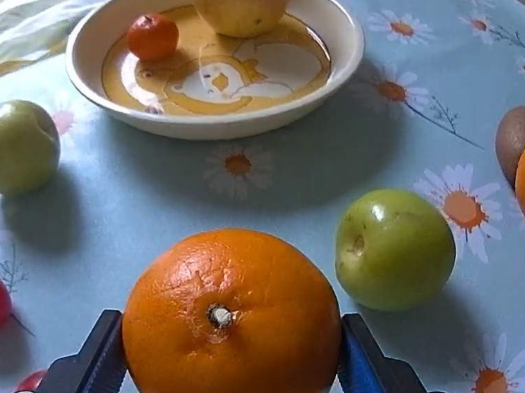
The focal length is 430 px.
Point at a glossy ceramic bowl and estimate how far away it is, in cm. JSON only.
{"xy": [322, 14], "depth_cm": 29.8}
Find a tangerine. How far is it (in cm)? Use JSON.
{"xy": [229, 329], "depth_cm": 9.2}
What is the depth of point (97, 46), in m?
0.29
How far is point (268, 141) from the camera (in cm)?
25.0
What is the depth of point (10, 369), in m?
0.17
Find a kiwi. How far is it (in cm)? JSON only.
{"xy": [521, 123], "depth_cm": 21.5}
